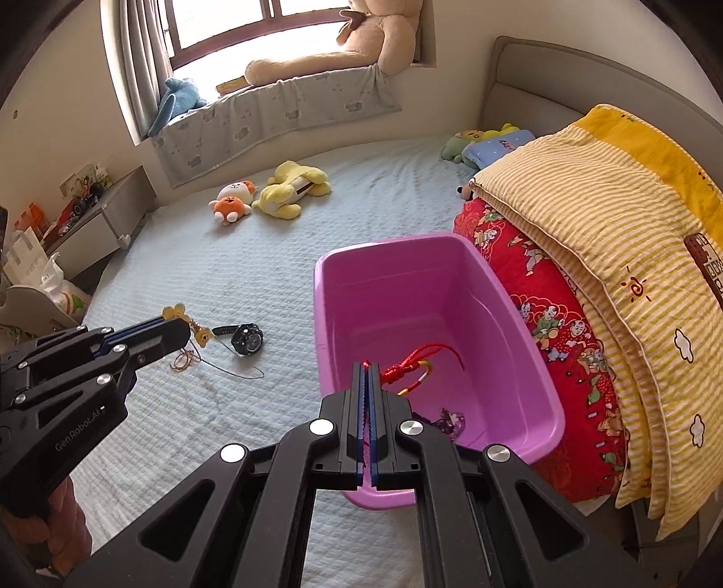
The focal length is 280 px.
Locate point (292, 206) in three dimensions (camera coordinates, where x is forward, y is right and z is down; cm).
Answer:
(80.2, -22.0, -31.8)

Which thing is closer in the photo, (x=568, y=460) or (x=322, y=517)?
(x=568, y=460)

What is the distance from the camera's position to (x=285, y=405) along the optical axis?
457 millimetres

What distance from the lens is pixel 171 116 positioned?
2.744 feet

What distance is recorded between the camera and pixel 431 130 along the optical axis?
1.153 m

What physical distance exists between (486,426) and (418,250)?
31.2 cm

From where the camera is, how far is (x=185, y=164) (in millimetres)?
970

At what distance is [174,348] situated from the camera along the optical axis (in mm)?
128

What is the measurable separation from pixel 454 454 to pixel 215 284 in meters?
0.738

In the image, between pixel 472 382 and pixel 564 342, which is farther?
pixel 472 382

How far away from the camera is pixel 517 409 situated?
1.021 ft

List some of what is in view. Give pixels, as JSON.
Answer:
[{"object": "yellow charm necklace", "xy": [199, 336]}]

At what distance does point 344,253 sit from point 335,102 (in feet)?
3.278

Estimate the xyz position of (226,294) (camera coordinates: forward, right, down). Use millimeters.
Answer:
(637, -345, -37)

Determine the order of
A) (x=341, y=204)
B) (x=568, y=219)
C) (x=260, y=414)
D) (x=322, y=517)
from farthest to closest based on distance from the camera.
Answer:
(x=341, y=204) > (x=260, y=414) > (x=322, y=517) > (x=568, y=219)

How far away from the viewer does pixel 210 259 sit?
732 mm

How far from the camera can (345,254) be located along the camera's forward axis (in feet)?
1.368

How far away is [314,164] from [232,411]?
1011mm
